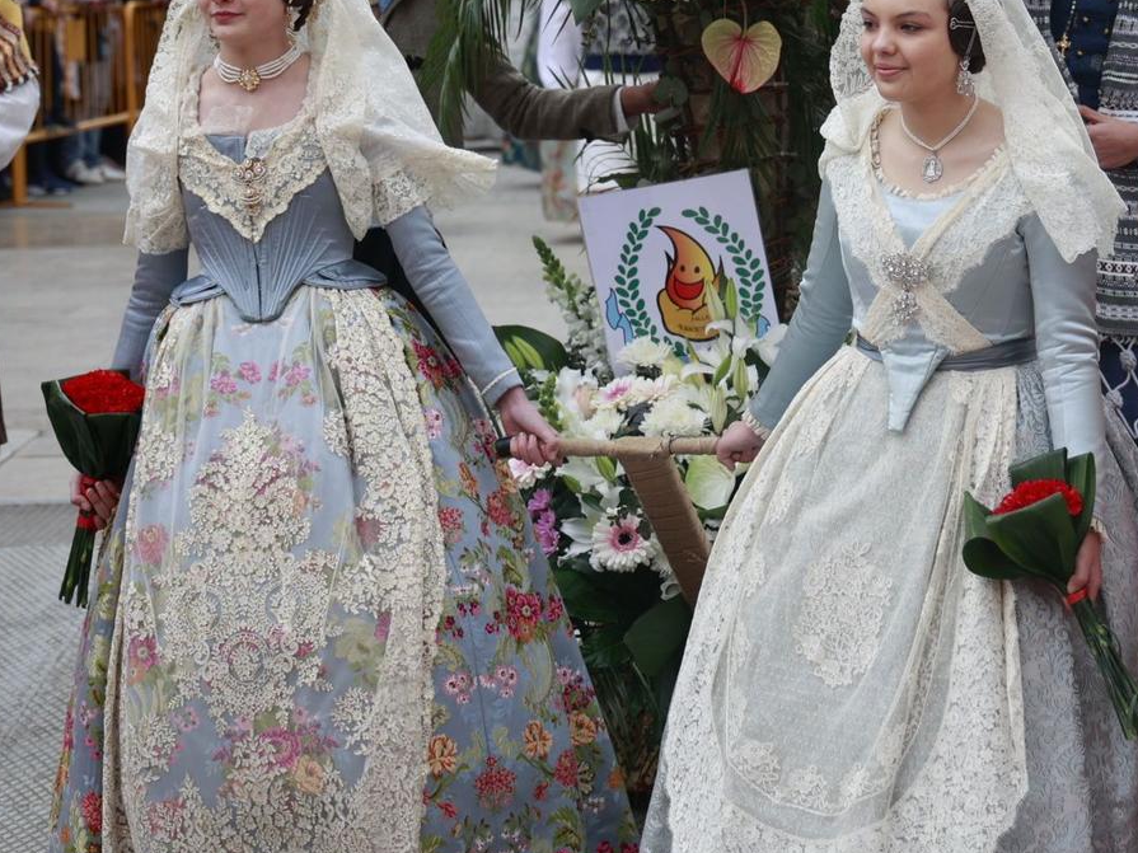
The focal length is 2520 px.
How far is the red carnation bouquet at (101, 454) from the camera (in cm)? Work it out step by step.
Edges: (64, 378), (83, 605)
True size ≈ 37.7 cm
Apparent size = sqrt((83 - 64)^2 + (605 - 378)^2) = 228 px
Depth = focal length * true size / apparent size = 2520 * 37.7 / 228 = 416.7 cm
